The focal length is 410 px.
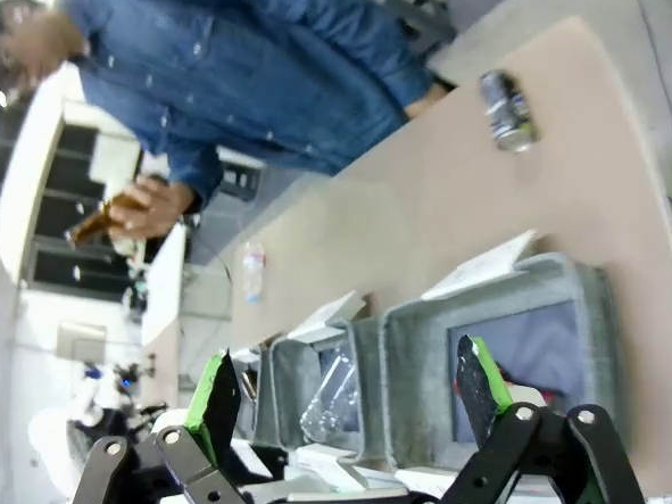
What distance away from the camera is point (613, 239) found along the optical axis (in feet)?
1.274

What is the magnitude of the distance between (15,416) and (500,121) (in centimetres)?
594.8

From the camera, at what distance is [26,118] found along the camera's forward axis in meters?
5.195

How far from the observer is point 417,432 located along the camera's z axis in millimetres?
520

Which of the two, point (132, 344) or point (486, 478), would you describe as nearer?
point (486, 478)

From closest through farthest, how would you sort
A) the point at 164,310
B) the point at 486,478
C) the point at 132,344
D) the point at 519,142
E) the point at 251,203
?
the point at 486,478
the point at 519,142
the point at 164,310
the point at 251,203
the point at 132,344

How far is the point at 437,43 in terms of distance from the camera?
1.953 meters

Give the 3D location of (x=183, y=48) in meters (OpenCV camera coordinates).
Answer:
(-0.260, -0.349, 0.615)

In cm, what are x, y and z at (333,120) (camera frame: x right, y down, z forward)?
(-0.4, -25.8, 78.1)

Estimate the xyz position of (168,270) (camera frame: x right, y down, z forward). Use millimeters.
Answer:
(-1030, 110, 2406)

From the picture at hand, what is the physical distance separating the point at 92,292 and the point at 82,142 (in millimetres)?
2576

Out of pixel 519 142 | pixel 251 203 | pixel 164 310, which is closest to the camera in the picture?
pixel 519 142

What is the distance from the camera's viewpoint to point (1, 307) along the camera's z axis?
3.725 metres

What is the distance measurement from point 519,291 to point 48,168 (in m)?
6.958

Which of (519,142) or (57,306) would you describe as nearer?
(519,142)

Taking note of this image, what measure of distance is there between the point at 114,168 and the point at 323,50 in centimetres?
647.4

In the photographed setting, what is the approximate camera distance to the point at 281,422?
77.7cm

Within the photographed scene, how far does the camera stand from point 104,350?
5154 mm

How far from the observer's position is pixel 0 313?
12.044 ft

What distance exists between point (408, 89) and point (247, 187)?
3.366 metres

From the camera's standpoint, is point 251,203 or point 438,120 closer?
point 438,120

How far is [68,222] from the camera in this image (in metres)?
5.443

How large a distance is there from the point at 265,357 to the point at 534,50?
0.760 meters
